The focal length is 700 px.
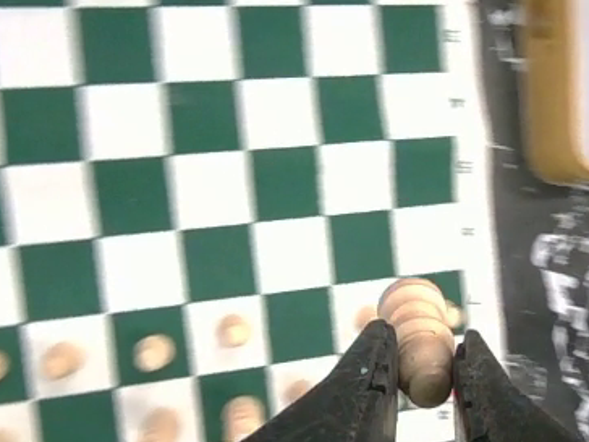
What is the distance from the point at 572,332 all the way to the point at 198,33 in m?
0.262

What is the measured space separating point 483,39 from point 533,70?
3.3 centimetres

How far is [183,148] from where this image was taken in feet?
1.201

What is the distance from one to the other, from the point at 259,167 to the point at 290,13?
81 millimetres

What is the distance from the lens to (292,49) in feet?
1.222

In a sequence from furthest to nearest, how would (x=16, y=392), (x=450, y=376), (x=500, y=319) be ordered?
(x=500, y=319) → (x=16, y=392) → (x=450, y=376)

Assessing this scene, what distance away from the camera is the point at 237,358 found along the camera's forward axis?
0.368 m

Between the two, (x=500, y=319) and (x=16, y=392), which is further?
(x=500, y=319)

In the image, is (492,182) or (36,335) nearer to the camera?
(36,335)

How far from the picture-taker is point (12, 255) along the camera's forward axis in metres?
0.358

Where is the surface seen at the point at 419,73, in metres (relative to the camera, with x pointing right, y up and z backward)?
(0.069, 0.080, -0.379)

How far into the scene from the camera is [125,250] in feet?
1.191

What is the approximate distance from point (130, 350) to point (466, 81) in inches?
8.87

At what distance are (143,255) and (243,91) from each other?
0.095 m

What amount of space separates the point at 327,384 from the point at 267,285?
0.866ft

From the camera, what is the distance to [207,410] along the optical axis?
366 millimetres

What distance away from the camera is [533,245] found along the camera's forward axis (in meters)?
0.387

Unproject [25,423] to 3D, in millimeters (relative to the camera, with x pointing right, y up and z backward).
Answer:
(-125, -97, -358)

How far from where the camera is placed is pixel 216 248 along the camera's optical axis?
0.367 m

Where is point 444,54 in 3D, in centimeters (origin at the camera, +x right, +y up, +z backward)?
(8.3, 9.2, -38.1)

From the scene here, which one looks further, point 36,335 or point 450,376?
point 36,335

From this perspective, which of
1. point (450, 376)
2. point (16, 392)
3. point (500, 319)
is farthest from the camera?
point (500, 319)

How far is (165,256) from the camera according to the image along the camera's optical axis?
1.197ft
